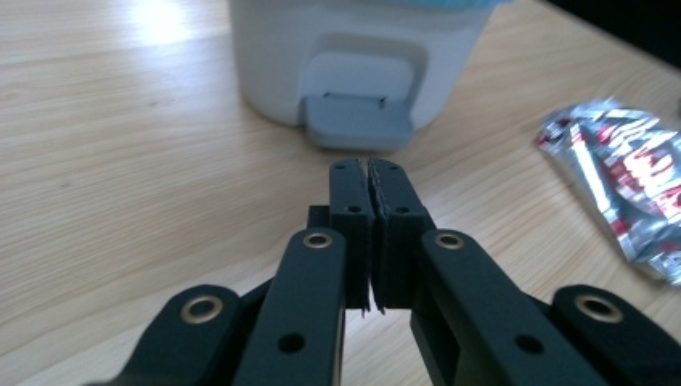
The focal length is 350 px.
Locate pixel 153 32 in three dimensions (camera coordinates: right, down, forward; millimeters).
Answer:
(-159, -136, 293)

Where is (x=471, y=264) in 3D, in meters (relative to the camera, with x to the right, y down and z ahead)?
(0.025, 0.014, 0.067)

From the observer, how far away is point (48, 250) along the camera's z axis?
0.16m

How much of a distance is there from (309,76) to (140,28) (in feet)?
0.61

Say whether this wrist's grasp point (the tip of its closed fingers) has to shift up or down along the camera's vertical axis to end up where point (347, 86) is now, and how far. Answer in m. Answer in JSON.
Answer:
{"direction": "up", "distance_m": 0.064}

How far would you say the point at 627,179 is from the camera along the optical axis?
24.2 cm

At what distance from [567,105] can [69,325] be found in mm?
403

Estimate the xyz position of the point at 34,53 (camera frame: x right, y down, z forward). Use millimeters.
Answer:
(-221, -101, 251)

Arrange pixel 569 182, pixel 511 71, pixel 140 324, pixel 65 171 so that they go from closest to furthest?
pixel 140 324
pixel 65 171
pixel 569 182
pixel 511 71

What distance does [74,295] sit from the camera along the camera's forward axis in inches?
6.02

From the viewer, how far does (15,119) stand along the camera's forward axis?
0.21m

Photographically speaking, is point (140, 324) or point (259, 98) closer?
point (140, 324)

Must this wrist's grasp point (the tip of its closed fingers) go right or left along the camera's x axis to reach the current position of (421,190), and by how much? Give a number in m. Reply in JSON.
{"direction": "right", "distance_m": 0.048}

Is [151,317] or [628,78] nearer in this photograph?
[151,317]

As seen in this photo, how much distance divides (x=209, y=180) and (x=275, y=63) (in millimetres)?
79

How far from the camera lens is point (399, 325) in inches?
6.60

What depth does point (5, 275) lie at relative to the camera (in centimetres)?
15.4

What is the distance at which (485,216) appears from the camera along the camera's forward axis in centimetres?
22.2

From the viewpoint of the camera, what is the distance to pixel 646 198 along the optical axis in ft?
0.76

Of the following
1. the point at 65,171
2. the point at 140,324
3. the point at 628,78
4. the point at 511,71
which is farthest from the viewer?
the point at 628,78

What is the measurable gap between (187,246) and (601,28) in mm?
598

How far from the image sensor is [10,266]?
15.7 cm

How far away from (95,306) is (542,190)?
27.2cm

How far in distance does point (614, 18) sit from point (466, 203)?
1.517 ft

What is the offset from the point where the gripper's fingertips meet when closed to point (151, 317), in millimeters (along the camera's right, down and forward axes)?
(-88, 59, 45)

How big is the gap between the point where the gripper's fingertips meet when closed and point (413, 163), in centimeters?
14.3
